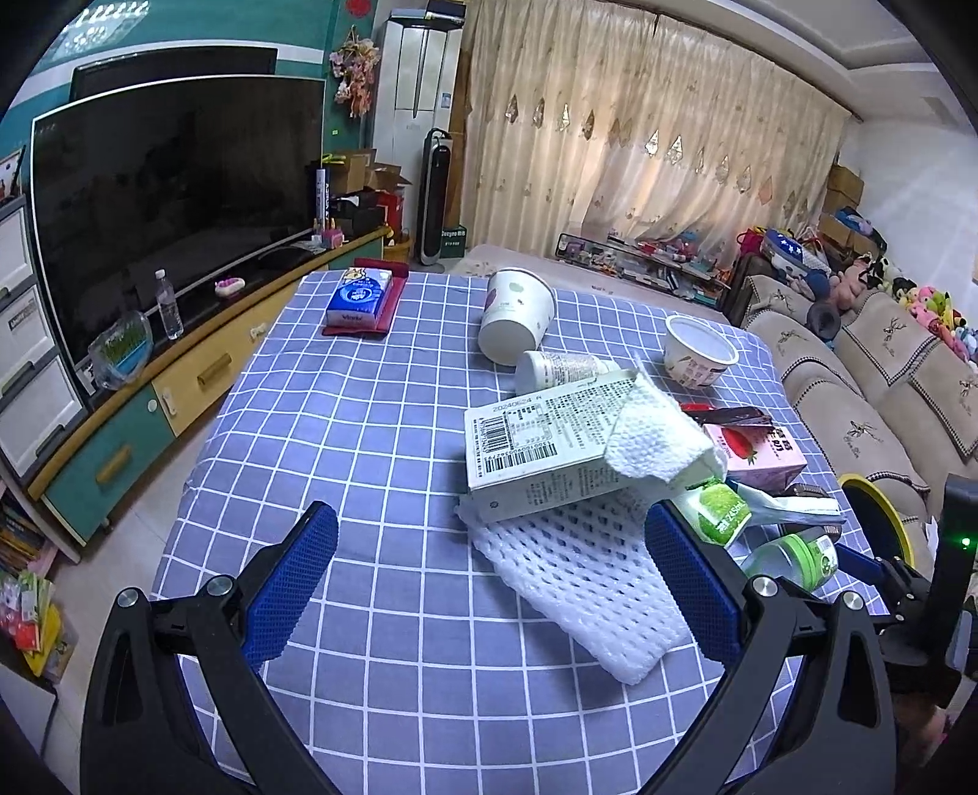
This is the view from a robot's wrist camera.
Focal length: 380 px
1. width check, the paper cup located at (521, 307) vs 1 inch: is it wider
yes
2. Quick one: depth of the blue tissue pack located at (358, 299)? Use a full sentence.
Along the camera's viewing axis, the blue tissue pack located at (358, 299) is 13.9 inches out.
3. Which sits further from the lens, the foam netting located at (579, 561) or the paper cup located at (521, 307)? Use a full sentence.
For the paper cup located at (521, 307) versus the foam netting located at (579, 561), the deeper object is the paper cup.
